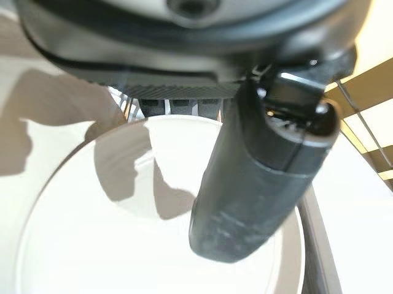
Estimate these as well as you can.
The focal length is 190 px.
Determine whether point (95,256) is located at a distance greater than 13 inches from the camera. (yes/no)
no
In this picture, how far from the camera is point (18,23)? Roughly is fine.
I'd say 6 inches.
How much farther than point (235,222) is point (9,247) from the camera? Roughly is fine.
by 2 inches
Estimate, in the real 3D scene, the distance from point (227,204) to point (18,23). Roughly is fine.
Best guess: 8 inches.
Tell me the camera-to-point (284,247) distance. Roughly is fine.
Its depth is about 6 inches.
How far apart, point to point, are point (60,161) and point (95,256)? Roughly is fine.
Best guess: 3 inches.
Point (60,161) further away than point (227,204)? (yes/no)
yes
